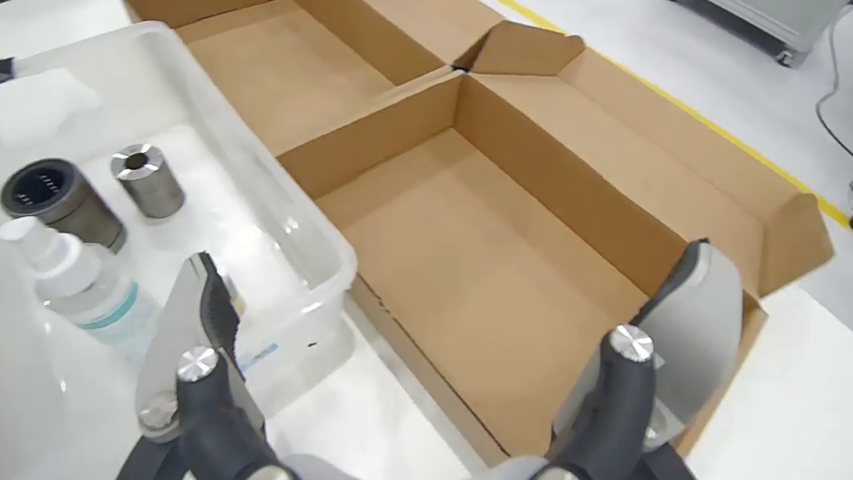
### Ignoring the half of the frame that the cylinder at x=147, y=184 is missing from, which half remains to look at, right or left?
left

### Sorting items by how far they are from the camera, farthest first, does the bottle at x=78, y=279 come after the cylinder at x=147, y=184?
yes

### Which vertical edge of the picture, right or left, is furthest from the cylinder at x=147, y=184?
right

